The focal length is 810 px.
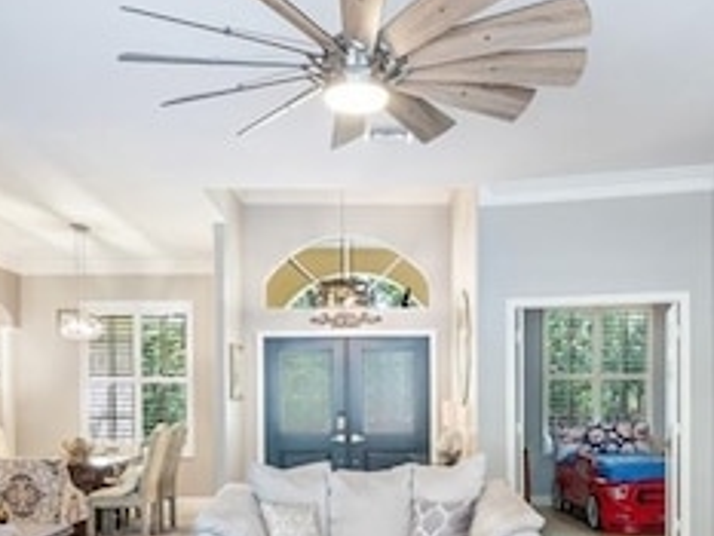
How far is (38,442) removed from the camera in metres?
9.27

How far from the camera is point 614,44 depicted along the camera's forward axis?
389cm

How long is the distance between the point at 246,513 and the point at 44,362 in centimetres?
633

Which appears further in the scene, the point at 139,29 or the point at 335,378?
the point at 335,378

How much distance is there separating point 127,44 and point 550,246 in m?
3.54

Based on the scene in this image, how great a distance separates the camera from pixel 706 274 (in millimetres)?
5898

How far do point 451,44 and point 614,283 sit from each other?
12.7 feet

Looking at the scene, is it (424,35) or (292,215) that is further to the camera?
(292,215)

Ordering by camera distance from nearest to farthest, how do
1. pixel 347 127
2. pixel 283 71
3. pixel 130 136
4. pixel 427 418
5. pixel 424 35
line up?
1. pixel 424 35
2. pixel 347 127
3. pixel 283 71
4. pixel 130 136
5. pixel 427 418

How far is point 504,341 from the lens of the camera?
20.2ft

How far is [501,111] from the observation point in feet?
10.3

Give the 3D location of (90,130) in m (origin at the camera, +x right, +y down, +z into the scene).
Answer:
(-1.58, -0.77, 5.08)

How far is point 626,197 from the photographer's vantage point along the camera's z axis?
6.15 m

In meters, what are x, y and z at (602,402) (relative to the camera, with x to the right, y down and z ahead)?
(3.07, 1.72, 9.89)

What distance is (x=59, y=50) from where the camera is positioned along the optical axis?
3957 millimetres

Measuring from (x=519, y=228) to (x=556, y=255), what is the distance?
35 cm

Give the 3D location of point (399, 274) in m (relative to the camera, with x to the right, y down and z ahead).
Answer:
(0.43, 0.12, 8.04)

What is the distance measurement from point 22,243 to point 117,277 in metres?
1.14

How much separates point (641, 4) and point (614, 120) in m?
1.45

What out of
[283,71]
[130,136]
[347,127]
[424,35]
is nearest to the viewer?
[424,35]

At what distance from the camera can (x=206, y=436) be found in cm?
922

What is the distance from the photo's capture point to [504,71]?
9.28ft

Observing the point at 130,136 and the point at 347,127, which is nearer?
the point at 347,127
